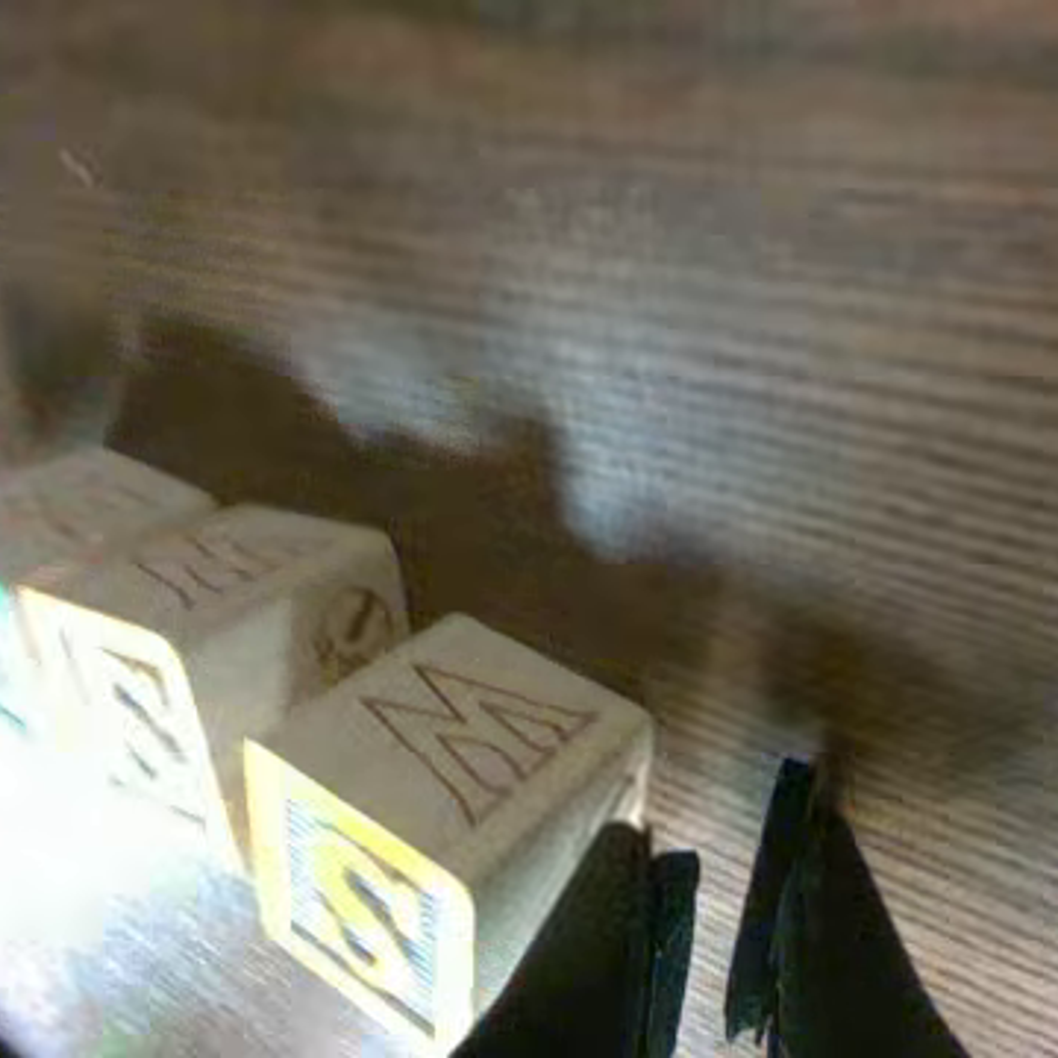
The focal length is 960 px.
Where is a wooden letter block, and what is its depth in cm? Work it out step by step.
Pixel: (442, 780)
Endpoints: (303, 958), (536, 656)
Size in pixels = √((536 − 303)² + (958 − 656)²) = 381 px
Physical size ≈ 3.9 cm
Depth = focal length × physical size ÷ size in pixels = 960 × 3.9 ÷ 381 = 9.8 cm
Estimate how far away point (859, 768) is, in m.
0.097
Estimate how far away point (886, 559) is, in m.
0.088
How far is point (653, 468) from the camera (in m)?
0.098
